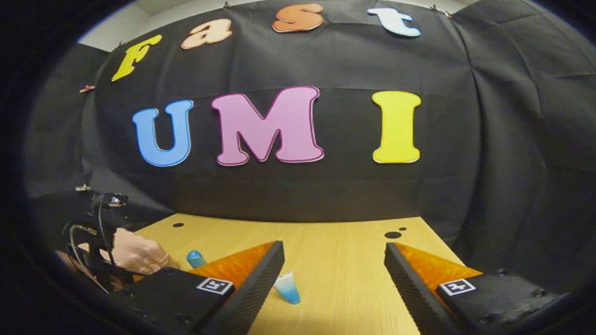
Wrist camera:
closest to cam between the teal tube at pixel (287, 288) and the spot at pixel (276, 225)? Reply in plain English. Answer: The teal tube at pixel (287, 288) and the spot at pixel (276, 225) differ in depth, and the closer of them is the teal tube at pixel (287, 288).
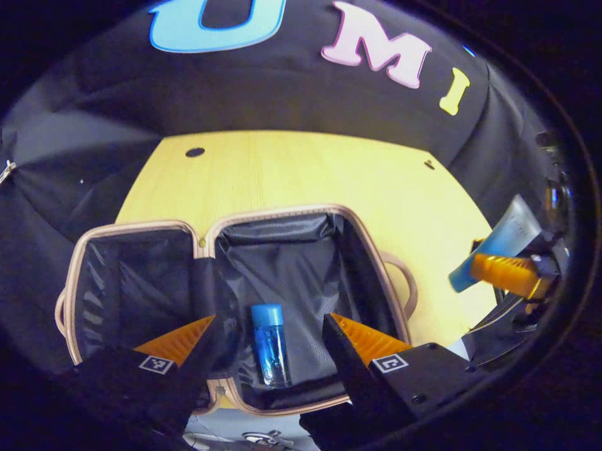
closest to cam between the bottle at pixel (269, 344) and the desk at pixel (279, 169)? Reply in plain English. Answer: The bottle at pixel (269, 344) and the desk at pixel (279, 169) differ in depth, and the closer of them is the bottle.
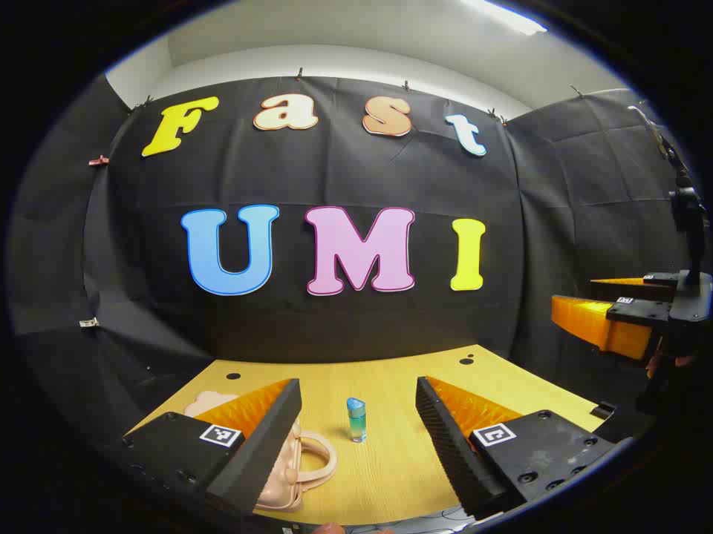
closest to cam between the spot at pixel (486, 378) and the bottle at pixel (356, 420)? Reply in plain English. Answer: The spot at pixel (486, 378) and the bottle at pixel (356, 420) differ in depth, and the closer of them is the bottle at pixel (356, 420).
